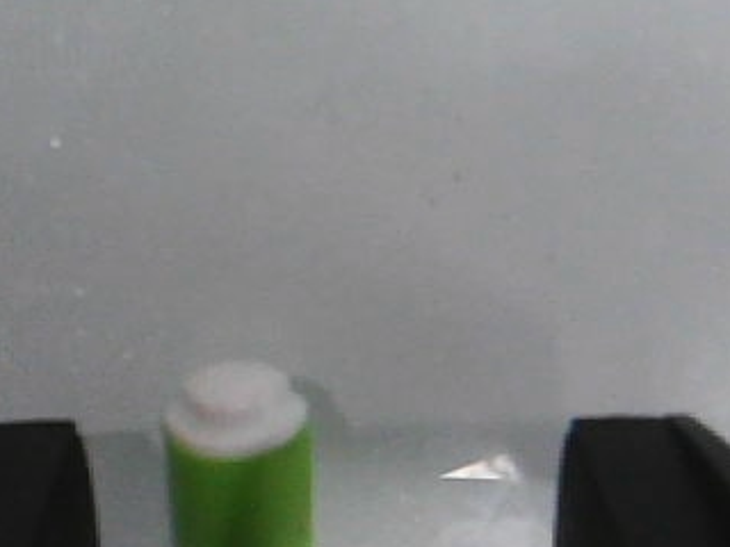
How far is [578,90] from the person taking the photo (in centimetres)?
12.2

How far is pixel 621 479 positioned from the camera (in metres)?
0.102

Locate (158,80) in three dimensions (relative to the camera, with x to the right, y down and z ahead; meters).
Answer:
(-0.022, -0.021, 0.120)

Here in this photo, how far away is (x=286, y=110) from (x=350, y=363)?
0.099ft

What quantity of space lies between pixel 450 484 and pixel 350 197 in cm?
3.7

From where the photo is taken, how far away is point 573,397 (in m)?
0.133

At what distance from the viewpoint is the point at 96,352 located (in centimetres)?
12.8

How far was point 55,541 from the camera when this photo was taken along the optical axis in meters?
0.099

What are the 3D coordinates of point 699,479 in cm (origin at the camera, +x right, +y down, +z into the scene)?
(2.9, 1.8, 10.2)

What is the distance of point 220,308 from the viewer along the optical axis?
0.127 meters

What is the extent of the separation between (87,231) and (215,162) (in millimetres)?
16

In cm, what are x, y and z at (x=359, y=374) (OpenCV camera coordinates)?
(-0.1, 1.2, 13.1)

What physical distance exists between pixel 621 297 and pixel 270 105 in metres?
0.045

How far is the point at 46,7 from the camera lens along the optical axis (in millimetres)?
117

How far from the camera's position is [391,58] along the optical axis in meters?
0.120

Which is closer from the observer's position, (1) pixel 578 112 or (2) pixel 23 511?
(2) pixel 23 511

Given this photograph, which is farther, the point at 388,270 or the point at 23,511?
the point at 388,270

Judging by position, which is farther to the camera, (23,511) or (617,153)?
(617,153)

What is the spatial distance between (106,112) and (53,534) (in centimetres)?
4.6

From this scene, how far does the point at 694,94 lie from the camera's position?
4.86 inches

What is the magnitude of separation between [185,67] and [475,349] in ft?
0.151
